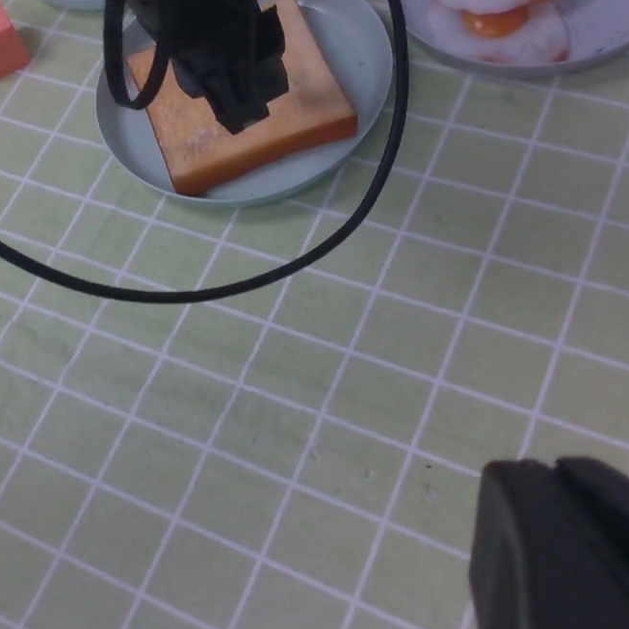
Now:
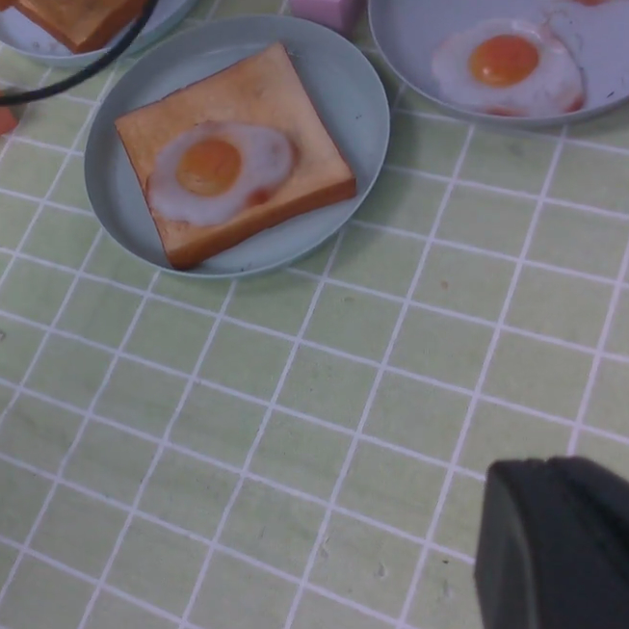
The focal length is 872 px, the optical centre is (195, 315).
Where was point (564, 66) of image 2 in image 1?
[552, 22]
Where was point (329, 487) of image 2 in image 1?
[321, 399]
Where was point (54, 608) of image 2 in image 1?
[50, 504]
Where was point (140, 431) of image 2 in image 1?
[140, 344]
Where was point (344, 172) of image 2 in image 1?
[346, 113]
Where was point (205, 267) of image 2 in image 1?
[209, 195]
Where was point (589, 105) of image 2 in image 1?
[574, 56]
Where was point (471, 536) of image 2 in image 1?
[454, 443]
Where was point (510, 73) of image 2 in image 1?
[501, 27]
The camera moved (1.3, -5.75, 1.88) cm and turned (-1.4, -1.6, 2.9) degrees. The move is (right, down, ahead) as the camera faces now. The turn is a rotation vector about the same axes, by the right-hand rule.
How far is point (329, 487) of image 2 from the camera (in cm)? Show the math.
In image 1: (321, 399)
Lens distortion: small
Without the rotation = (321, 399) rotated by (1.4, 1.6, -2.9) degrees = (349, 371)
Parallax in y = 371 - 487 = -116 px
Pixels from centre = 371 - 315 = 56 px
Depth = (focal length × move down - pixels from centre × move ahead) / parallax = (872 × (-5.75) - 56 × 1.88) / (-116) = (-5014 - 105.28) / (-116) = -5119.28 / (-116) = 44.1 cm
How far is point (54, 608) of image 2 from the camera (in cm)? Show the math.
In image 1: (50, 504)
Lens distortion: small
Without the rotation = (50, 504) rotated by (1.4, 1.6, -2.9) degrees = (85, 487)
Parallax in y = 487 - 608 = -121 px
Pixels from centre = 487 - 315 = 172 px
Depth = (focal length × move down - pixels from centre × move ahead) / parallax = (872 × (-5.75) - 172 × 1.88) / (-121) = (-5014 - 323.36) / (-121) = -5337.36 / (-121) = 44.1 cm
